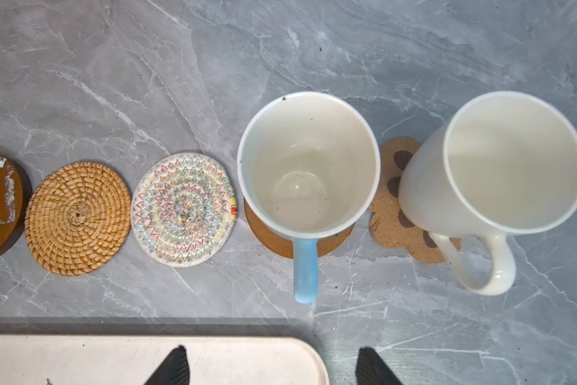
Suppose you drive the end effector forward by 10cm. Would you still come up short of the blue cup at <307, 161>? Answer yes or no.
yes
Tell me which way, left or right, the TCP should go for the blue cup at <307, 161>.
right
